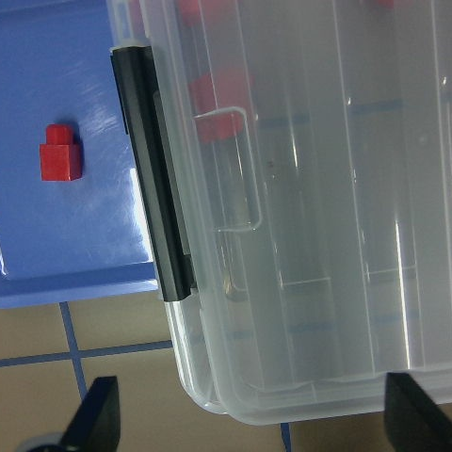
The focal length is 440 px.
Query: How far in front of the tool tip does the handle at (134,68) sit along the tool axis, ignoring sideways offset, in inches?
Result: 5.4 inches.
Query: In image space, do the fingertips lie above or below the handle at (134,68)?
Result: Below.
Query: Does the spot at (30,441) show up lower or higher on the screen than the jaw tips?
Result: Lower.
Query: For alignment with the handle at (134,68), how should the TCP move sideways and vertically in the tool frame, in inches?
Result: 2.6 inches to the left, 5.8 inches up.
